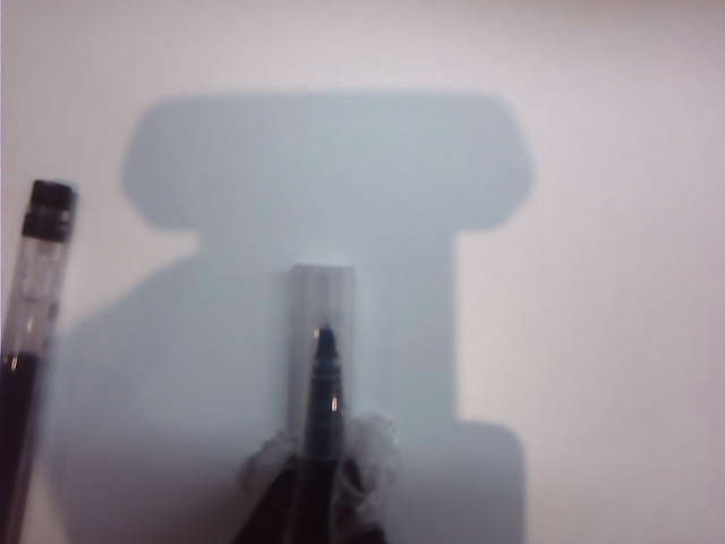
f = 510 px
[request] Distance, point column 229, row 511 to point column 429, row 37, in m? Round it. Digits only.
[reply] 0.10
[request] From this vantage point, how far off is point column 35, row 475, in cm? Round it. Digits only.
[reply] 10
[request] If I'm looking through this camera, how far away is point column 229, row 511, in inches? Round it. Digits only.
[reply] 4
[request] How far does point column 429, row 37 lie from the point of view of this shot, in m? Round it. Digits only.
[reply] 0.10
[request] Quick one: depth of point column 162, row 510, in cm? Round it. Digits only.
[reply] 10
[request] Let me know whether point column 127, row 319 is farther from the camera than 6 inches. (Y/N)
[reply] N.
